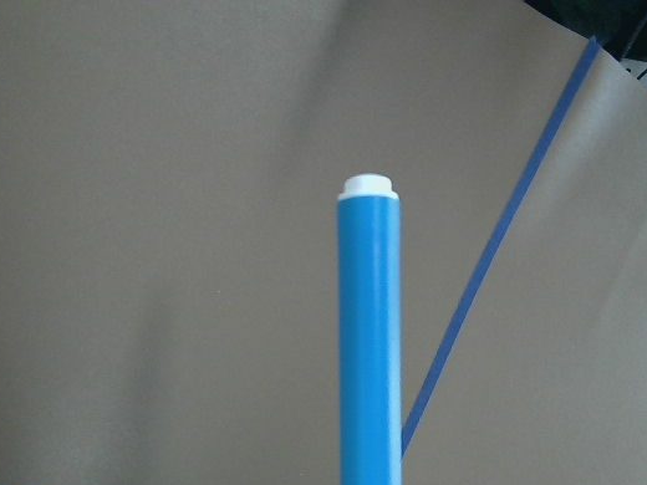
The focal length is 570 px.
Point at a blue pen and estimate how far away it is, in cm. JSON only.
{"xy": [367, 210], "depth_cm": 12.7}
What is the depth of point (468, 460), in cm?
43.4
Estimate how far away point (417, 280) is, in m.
0.383
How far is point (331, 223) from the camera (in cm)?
35.5
